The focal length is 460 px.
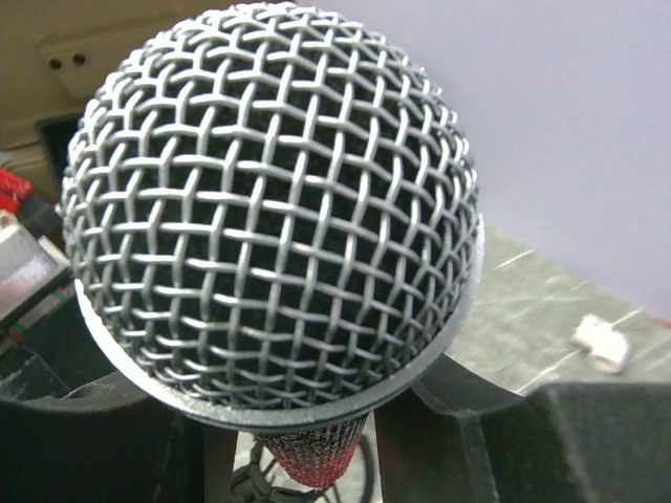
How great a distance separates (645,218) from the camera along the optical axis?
52.9cm

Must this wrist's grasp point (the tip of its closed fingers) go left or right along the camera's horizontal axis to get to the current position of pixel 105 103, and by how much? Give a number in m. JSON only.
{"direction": "left", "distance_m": 0.022}

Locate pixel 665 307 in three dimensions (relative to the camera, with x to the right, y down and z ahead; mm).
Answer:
(421, 72, 585)

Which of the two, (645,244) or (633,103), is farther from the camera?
(645,244)

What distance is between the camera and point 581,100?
1.630 feet

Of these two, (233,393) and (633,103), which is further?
(633,103)

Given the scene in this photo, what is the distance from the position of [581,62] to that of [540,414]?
0.54 meters

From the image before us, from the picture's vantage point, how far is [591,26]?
44.6 centimetres

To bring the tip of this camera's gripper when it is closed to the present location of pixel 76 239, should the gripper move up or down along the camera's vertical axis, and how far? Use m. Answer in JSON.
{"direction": "up", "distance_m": 0.020}

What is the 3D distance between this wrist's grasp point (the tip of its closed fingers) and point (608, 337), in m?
0.52

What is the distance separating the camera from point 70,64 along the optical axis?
52.9cm

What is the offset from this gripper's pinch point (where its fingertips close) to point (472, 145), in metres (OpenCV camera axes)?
(0.200, -0.167, 0.491)

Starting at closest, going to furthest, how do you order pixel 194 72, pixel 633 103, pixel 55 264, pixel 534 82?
pixel 194 72 < pixel 55 264 < pixel 633 103 < pixel 534 82

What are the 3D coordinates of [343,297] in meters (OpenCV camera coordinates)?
(0.001, 0.006, 0.056)

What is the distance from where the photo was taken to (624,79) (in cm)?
45.4

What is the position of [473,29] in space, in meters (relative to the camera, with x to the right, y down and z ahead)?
(0.163, -0.262, 0.537)

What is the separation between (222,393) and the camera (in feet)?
0.20

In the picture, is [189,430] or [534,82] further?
[534,82]

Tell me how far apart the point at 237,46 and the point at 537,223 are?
2.154 feet

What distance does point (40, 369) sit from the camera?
21.1 cm

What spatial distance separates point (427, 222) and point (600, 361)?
22.95 inches

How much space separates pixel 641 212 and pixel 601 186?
0.169ft

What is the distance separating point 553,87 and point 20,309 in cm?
53.9

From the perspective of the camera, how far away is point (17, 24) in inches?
18.63

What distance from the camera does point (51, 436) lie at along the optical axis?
42mm

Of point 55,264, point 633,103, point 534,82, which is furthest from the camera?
point 534,82

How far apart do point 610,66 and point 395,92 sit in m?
0.50
